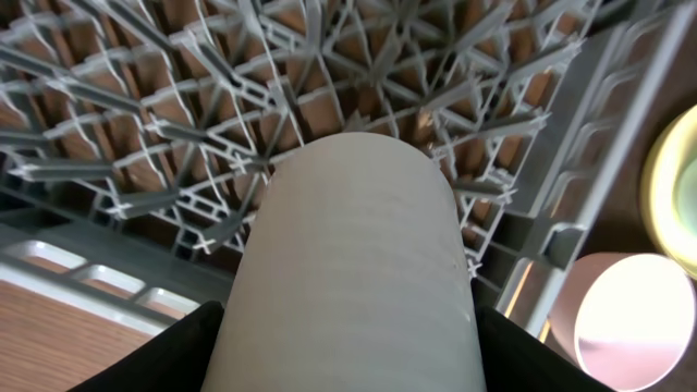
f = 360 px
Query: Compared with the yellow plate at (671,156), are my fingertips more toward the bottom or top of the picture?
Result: The fingertips are nearer the bottom of the picture than the yellow plate at (671,156).
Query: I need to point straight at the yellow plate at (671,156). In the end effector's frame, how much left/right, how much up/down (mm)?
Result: It's 302 millimetres to the right and 39 millimetres down.
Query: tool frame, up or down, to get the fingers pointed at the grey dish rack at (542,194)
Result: The gripper should go down.
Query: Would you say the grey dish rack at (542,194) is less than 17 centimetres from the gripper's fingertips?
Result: No.
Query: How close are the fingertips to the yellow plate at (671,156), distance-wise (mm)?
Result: Looks like 389 millimetres.
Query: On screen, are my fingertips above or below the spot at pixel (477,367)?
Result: In the picture, the fingertips are above the spot at pixel (477,367).
